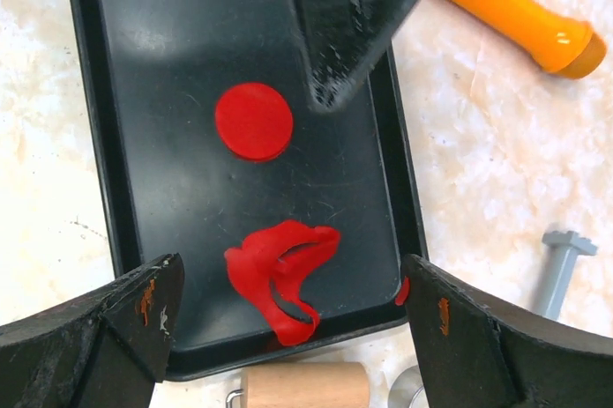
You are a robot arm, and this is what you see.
Query: If the arm jogs its gripper a bit to the right in the camera image, does that move it away from or toward the orange handle at [559, 40]? Answer in JSON.
Result: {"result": "toward"}
Query: To grab the roller at [292, 391] from the side while staying clear of the orange handle at [559, 40], approach from its right or left side, camera's view? Answer in JSON.
Result: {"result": "left"}
